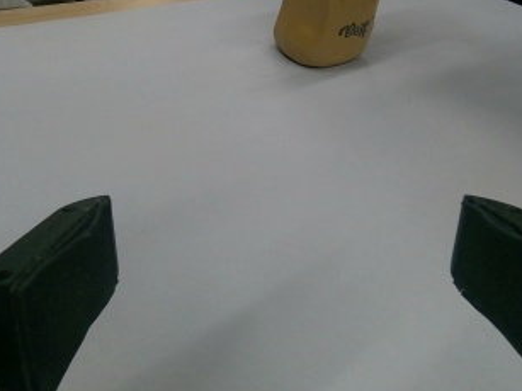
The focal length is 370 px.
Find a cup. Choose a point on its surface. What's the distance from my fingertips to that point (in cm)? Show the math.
Where the fingertips would meet: pixel (275, 213), depth: about 11.4 cm
Cup: pixel (325, 28), depth: about 29.0 cm
Forward = object depth - fingertip depth = 29.0 - 11.4 = 17.6 cm
Right of the fingertips: about 5.5 cm
Down from the fingertips: about -13.4 cm
Straight-line distance = sqrt(forward^2 + right^2 + down^2) = sqrt(17.6^2 + 5.5^2 + (-13.4)^2) = 22.8 cm
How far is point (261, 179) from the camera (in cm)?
21.3
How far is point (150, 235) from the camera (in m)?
0.179
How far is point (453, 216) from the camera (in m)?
0.206
